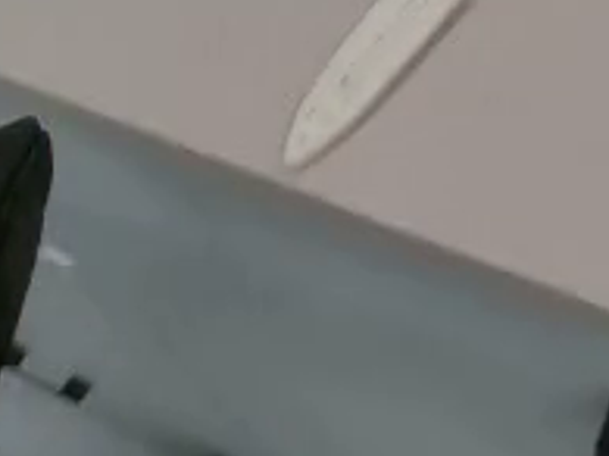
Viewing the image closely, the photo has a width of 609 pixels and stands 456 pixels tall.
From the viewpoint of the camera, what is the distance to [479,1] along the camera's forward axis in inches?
13.87

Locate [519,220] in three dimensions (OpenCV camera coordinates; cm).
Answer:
(6.7, -0.3, 31.6)

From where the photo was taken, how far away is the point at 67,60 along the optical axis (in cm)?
39.1

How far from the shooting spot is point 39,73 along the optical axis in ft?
1.286

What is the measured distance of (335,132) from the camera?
1.125ft

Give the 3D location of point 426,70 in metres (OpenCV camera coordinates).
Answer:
(0.042, -0.054, 0.346)

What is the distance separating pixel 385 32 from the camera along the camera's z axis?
35.0cm

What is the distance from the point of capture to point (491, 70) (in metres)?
0.340

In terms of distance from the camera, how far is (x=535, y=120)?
32.8cm

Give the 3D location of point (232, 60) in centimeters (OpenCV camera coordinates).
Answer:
(-2.6, -6.1, 37.0)

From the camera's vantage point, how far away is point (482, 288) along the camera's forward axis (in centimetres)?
34.9

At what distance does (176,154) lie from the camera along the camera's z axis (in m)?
0.376
